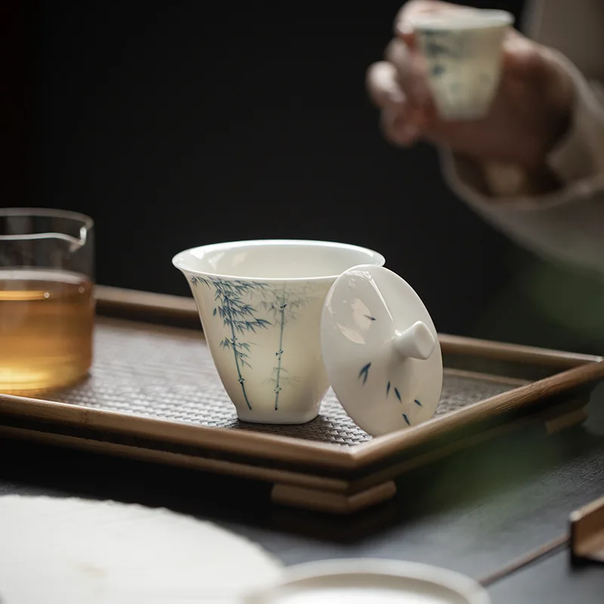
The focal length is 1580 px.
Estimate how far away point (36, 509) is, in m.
0.612
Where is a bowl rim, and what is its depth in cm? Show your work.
Pixel: (275, 242)
Endpoints: (172, 260), (383, 256)
Apparent size = √((383 − 172)² + (260 − 256)²) = 211 px
True size ≈ 10.1 cm
Distance = focal length × true size ÷ apparent size = 1580 × 10.1 ÷ 211 = 75.6 cm
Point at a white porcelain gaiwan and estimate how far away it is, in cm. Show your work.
Pixel: (315, 333)
Endpoints: (172, 260), (439, 385)
Apparent size = √((439 − 172)² + (385 − 260)²) = 295 px
True size ≈ 13.0 cm
Distance = focal length × true size ÷ apparent size = 1580 × 13.0 ÷ 295 = 69.6 cm
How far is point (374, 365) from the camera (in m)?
0.657
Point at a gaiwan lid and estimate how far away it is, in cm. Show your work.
Pixel: (381, 350)
Endpoints: (357, 266), (401, 429)
Apparent size = √((401 − 357)² + (429 − 266)²) = 169 px
True size ≈ 7.1 cm
Distance = focal length × true size ÷ apparent size = 1580 × 7.1 ÷ 169 = 66.4 cm
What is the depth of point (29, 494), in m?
0.627
